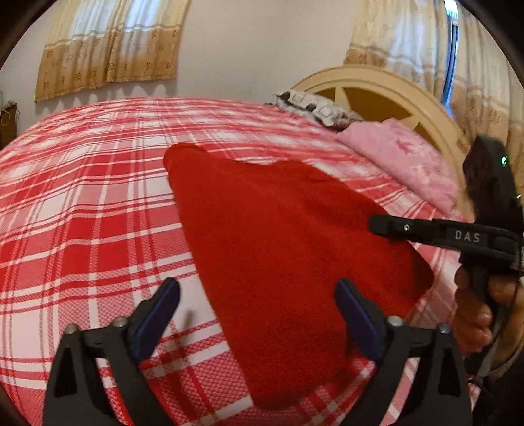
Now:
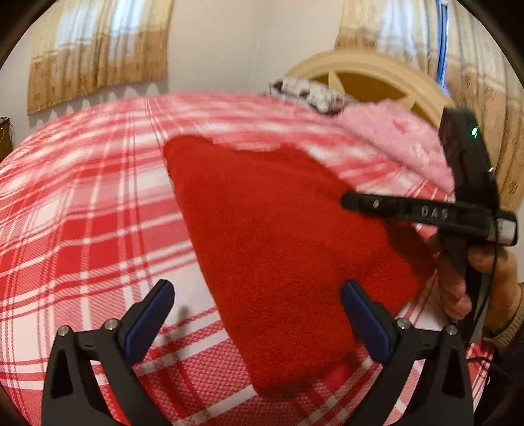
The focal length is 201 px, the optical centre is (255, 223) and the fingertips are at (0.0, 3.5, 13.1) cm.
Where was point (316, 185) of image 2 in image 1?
[322, 203]
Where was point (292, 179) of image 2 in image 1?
[299, 196]
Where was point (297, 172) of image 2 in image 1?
[302, 188]
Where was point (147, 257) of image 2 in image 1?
[157, 263]
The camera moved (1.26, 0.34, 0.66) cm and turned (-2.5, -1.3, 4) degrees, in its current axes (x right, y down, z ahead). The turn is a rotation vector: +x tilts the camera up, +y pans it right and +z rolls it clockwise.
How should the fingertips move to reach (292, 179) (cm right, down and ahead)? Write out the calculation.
Match in image 1: (299, 196)
Lens distortion: small
Corrected for the turn = (299, 196) rotated by (2.5, 1.3, -4) degrees = (302, 184)
Parallax in x = 302 - 292 = 10 px
Pixels from centre = 302 - 255 = 47 px
Depth = (focal length * move right - pixels from centre * move ahead) / parallax = (201 * 1.26 - 47 * 0.66) / 10 = (253.26 - 31.02) / 10 = 222.24 / 10 = 22.2 cm
Right of the camera ≈ 4.2 cm
Down from the camera ≈ -5.0 cm
Offset = (right, down, depth) - fingertips = (4.2, -5.0, 22.2) - (0.0, 3.5, 13.1) = (4.2, -8.5, 9.1) cm
Between the fingers? no
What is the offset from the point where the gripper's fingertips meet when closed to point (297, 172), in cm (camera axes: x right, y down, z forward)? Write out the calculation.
Match in image 1: (302, 188)
Lens distortion: small
Corrected for the turn = (302, 188) rotated by (2.5, 1.3, -4) degrees = (304, 175)
Parallax in x = 304 - 297 = 7 px, too small to triangulate
Depth ≈ 23.7 cm
Right of the camera ≈ 5.2 cm
Down from the camera ≈ -6.2 cm
Offset = (right, down, depth) - fingertips = (5.2, -6.2, 23.7) - (0.0, 3.5, 13.1) = (5.2, -9.7, 10.6) cm
Between the fingers? no
